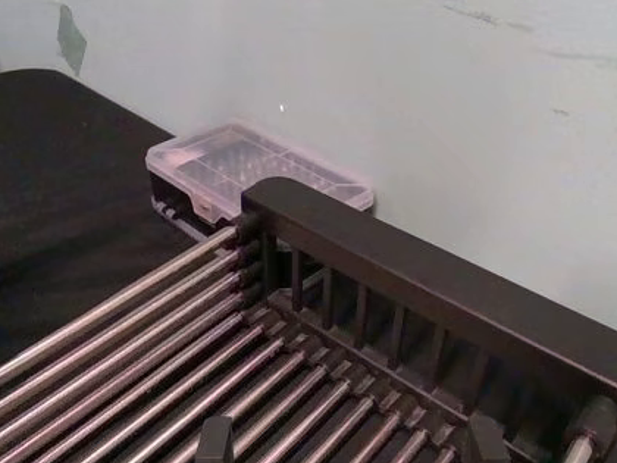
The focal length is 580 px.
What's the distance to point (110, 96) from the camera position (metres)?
0.660 m

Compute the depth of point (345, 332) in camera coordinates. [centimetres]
32.6 cm

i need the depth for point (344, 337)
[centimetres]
32.3 cm

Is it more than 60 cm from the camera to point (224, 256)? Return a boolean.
false

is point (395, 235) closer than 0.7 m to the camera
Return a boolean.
true

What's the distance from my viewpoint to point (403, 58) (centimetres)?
35.0 cm

